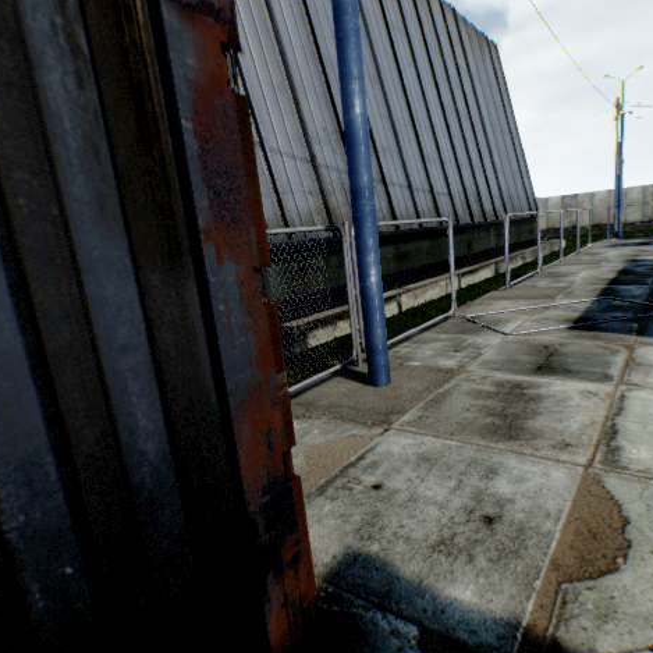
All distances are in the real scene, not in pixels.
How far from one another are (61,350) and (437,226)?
13.9 meters

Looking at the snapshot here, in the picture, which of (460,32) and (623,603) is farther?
(460,32)

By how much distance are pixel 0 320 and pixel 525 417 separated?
179 inches

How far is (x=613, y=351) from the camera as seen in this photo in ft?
20.3

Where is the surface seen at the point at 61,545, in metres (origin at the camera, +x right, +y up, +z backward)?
(-0.67, -0.56, -1.19)

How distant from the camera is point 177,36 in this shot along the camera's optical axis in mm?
1330

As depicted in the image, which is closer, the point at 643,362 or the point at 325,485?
the point at 325,485

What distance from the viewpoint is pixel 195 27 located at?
54.1 inches

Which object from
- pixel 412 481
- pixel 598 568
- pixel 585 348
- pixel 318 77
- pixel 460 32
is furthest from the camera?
pixel 460 32

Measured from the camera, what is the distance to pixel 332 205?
1053 centimetres

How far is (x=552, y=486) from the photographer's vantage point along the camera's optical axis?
3274 mm

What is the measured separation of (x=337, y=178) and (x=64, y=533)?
10578mm

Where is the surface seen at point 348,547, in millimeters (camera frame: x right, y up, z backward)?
(158, -1479, -2946)

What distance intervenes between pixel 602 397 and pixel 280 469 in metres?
4.42

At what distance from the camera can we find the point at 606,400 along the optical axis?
15.2 feet

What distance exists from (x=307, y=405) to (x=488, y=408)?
218 centimetres

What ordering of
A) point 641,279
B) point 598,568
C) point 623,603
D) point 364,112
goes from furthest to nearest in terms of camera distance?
1. point 641,279
2. point 364,112
3. point 598,568
4. point 623,603

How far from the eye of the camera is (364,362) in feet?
23.5

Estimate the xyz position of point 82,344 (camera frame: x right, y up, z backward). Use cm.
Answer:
(-64, -5, -123)

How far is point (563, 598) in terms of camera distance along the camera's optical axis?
230 cm

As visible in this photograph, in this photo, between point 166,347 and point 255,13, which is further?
point 255,13

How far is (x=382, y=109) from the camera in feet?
43.3

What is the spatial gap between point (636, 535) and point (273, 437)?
2.54m
